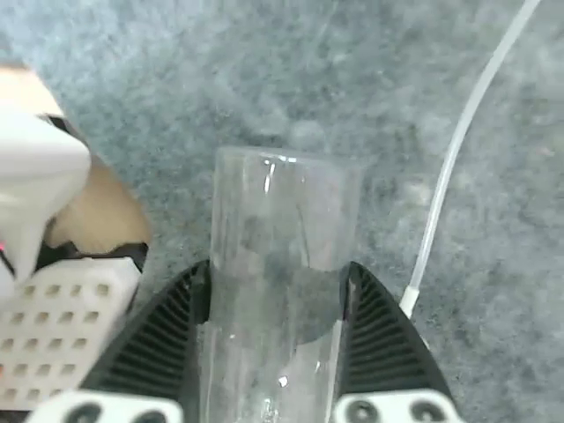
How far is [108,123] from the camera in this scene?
0.517 ft

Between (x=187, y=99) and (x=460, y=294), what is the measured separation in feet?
0.421

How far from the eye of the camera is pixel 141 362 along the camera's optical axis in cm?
8.8

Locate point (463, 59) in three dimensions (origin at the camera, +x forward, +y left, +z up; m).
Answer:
(0.142, -0.066, 0.054)

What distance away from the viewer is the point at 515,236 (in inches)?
5.84

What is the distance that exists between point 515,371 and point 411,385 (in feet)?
0.327

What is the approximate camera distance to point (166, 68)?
153 millimetres

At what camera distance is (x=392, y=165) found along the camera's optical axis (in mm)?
149

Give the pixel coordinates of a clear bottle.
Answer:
[278,220]

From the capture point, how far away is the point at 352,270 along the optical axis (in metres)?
0.129

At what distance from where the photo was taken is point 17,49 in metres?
0.157

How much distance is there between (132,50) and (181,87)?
0.92 inches

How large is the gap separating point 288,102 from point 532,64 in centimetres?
8.6

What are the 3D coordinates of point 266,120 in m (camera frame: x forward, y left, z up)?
(0.152, 0.004, 0.034)

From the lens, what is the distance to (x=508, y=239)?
14.9 centimetres
